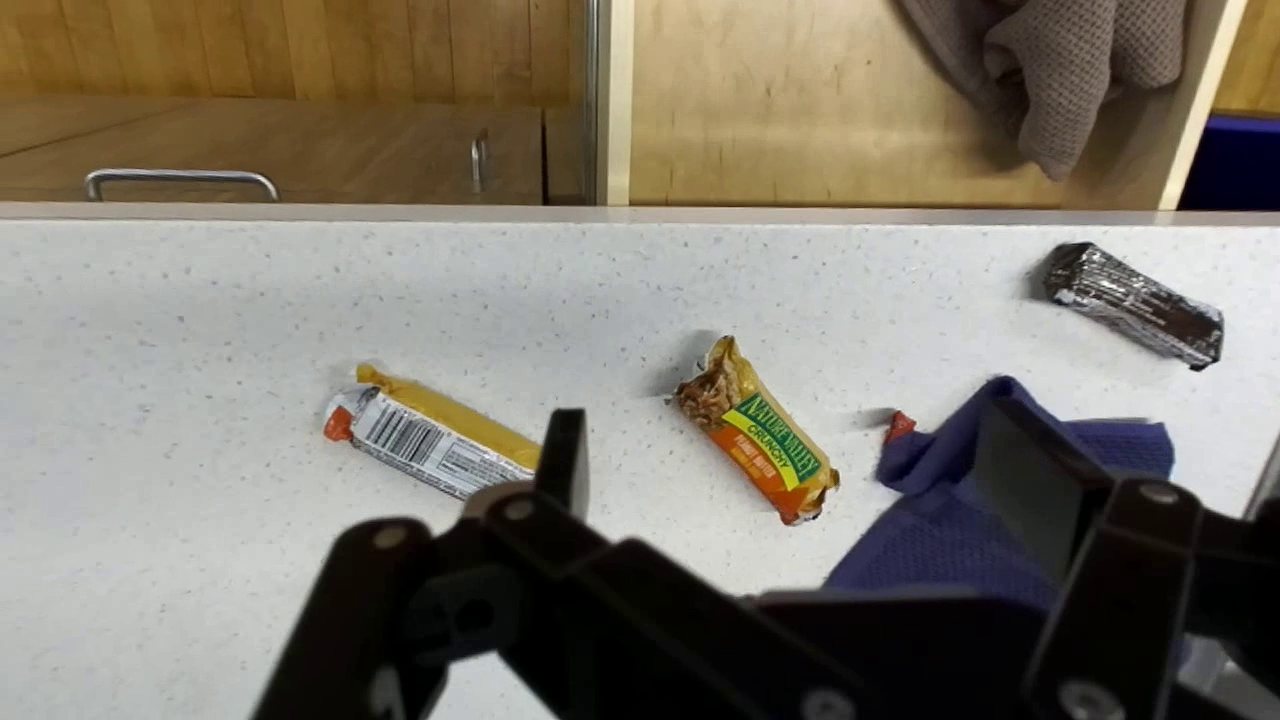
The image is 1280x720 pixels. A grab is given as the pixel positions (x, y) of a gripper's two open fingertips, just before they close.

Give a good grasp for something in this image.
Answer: [[712, 459], [799, 396]]

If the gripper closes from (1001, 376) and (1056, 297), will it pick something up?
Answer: No

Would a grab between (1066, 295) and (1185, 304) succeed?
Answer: No

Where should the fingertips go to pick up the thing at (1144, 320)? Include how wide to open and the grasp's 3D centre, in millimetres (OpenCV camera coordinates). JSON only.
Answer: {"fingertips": [[1100, 339], [1157, 260]], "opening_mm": 51, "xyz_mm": [270, -28, 409]}

